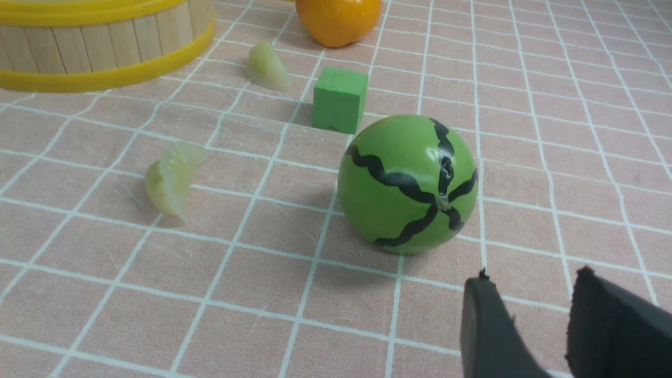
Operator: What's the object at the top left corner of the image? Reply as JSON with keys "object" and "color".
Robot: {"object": "round container", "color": "yellow"}
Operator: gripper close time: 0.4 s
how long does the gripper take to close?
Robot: The gripper takes 0.4 s to close.
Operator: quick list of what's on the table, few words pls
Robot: watermelon ball, green cube, two pale green dumpling-like pieces, orange round object, yellow round container
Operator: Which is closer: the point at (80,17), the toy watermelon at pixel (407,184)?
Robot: The toy watermelon at pixel (407,184).
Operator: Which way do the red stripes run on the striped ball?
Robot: The stripes on the ball are black, not red, and they run out from a point on its lower right side.
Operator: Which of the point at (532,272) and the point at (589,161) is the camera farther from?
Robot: The point at (589,161).
